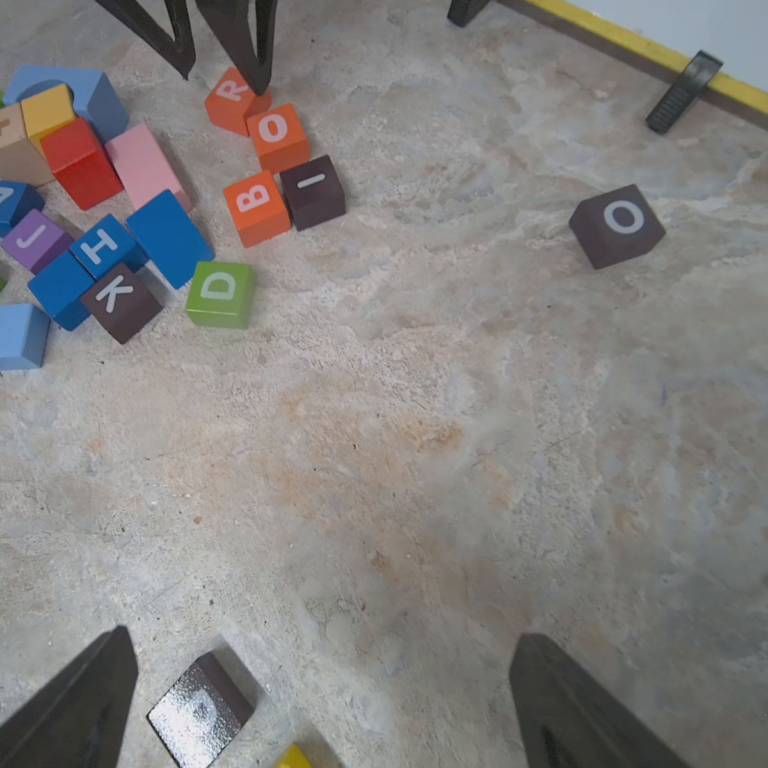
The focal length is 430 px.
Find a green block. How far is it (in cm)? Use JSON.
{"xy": [221, 289], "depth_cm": 23.1}
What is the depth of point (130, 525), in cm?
21.4
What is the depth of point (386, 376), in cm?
22.3
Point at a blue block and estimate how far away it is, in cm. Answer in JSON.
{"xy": [166, 233], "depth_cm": 23.8}
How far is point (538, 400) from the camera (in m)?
0.210
